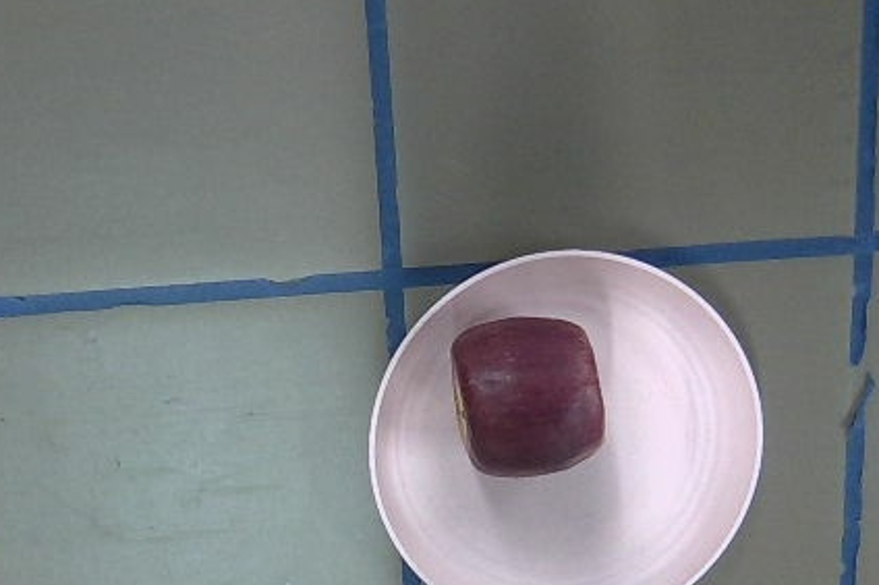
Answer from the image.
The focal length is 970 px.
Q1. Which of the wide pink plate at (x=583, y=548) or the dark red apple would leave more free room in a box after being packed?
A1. the dark red apple

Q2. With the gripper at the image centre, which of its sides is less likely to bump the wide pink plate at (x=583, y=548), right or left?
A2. left

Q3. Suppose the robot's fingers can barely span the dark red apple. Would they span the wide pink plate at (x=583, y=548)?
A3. no

